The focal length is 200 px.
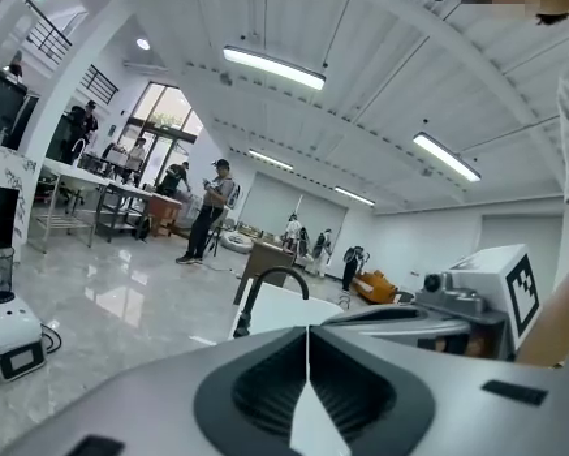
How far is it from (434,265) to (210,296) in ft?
13.46

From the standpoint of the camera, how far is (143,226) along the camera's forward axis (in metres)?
3.05

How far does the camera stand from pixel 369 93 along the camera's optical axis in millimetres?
1994

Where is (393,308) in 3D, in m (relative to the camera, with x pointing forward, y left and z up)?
(0.151, -0.096, -0.072)

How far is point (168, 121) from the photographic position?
17.123 feet

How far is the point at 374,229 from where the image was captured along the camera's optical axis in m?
4.79

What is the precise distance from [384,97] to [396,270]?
12.603 feet

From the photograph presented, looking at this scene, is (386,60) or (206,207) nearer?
(386,60)

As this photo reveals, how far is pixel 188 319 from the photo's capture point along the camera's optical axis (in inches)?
60.39

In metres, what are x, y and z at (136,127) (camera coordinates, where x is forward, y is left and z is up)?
(5.411, 5.001, 3.344)

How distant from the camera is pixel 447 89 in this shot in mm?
1363

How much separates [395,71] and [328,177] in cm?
311.0

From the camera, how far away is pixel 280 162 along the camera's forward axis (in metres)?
4.54

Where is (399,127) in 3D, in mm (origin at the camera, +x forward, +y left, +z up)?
(2304, -1572, 1432)

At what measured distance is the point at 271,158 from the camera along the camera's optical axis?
14.875 feet

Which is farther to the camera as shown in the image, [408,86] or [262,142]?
[262,142]

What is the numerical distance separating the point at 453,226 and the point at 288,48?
422.3 centimetres

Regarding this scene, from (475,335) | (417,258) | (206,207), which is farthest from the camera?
(417,258)

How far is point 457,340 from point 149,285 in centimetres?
229.3

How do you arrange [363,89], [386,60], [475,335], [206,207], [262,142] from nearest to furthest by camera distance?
[475,335] < [386,60] < [363,89] < [206,207] < [262,142]

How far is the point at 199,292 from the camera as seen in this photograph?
212.8 centimetres

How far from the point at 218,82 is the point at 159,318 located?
3295 mm

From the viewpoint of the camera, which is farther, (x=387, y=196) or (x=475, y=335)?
(x=387, y=196)
